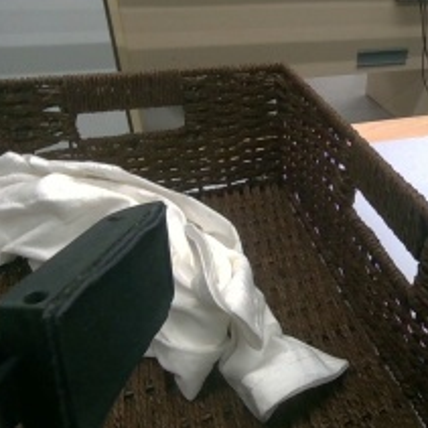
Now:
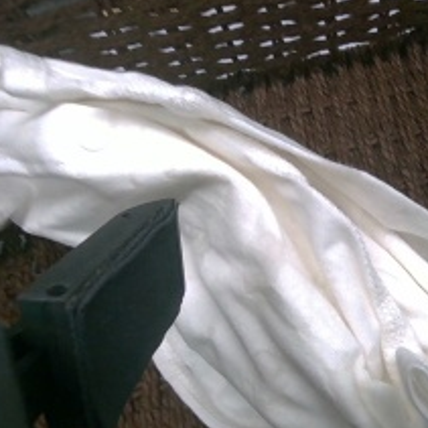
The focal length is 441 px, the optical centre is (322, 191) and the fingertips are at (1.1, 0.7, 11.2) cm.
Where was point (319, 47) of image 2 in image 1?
[192, 186]
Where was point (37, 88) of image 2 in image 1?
[44, 164]
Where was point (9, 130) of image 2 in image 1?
[19, 188]
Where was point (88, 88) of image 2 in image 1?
[67, 165]
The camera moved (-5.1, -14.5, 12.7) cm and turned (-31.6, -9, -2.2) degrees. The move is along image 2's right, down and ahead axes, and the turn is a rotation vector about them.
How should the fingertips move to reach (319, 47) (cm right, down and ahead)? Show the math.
Match in image 1: (192, 186)
Lens distortion: small
With the camera's turn undone = (192, 186) rotated by (31.6, 9, 2.2) degrees = (255, -87)
Shift in y = -87 − 47 = -134 px
Pixels from centre = -87 − 191 = -278 px
Depth = (focal length × move down − pixels from centre × move ahead) ÷ shift = (441 × (-14.5) − (-278) × 12.7) ÷ (-134) = (-6394.5 − (-3530.6)) ÷ (-134) = -2863.9 ÷ (-134) = 21.4 cm
Right of the camera = (x − centre x) × depth ÷ focal length = (319 − 322) × 21.4 ÷ 441 = -0.1 cm
Down from the camera = (y − centre y) × depth ÷ focal length = (47 − 191) × 21.4 ÷ 441 = -7.0 cm
From the fingertips = (right, down, depth) − fingertips = (-0.1, -7.0, 21.4) − (1.1, 0.7, 11.2) = (-1.2, -7.7, 10.2) cm
Would the fingertips close on that exact spot? no
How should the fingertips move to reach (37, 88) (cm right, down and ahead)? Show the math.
Match in image 1: (44, 164)
Lens distortion: small
With the camera's turn undone = (44, 164) rotated by (31.6, 9, 2.2) degrees = (93, -115)
Shift in y = -115 − 88 = -203 px
Pixels from centre = -115 − 191 = -306 px
Depth = (focal length × move down − pixels from centre × move ahead) ÷ shift = (441 × (-14.5) − (-306) × 12.7) ÷ (-203) = (-6394.5 − (-3886.2)) ÷ (-203) = -2508.3 ÷ (-203) = 12.4 cm
Right of the camera = (x − centre x) × depth ÷ focal length = (37 − 322) × 12.4 ÷ 441 = -8.0 cm
Down from the camera = (y − centre y) × depth ÷ focal length = (88 − 191) × 12.4 ÷ 441 = -2.9 cm
From the fingertips = (right, down, depth) − fingertips = (-8.0, -2.9, 12.4) − (1.1, 0.7, 11.2) = (-9.1, -3.6, 1.2) cm
Would the fingertips close on that exact spot? no
